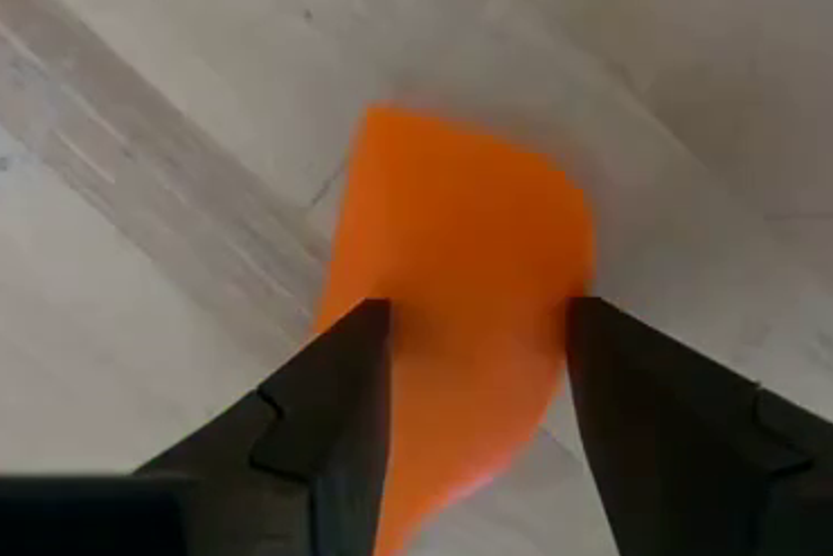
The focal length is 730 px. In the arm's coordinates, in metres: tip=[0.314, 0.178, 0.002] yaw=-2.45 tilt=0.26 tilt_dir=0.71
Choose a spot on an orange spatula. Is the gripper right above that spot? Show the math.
Orange spatula: at (464, 223)
Going straight down, the gripper lands at: (477, 325)
Gap right in the image ≈ -0.002 m
Gap up in the image ≈ 0.018 m
Image right, in the arm's axes = (cos(yaw), sin(yaw)) = (cos(-2.45), sin(-2.45)) = (-0.770, -0.638)
Image up, in the arm's axes = (-sin(yaw), cos(yaw)) = (0.638, -0.770)
Move = gap right * image right + gap up * image up = -0.002 * (-0.770, -0.638) + 0.018 * (0.638, -0.770) = (0.013, -0.013) m
New position = tip + move = (0.314, 0.178) + (0.013, -0.013) = (0.327, 0.165) m
Length of the move = sqrt(0.013^2 + (-0.013)^2) = 0.018 m
Lined up (within 0.02 m)? 0.018 < 0.02, so yes
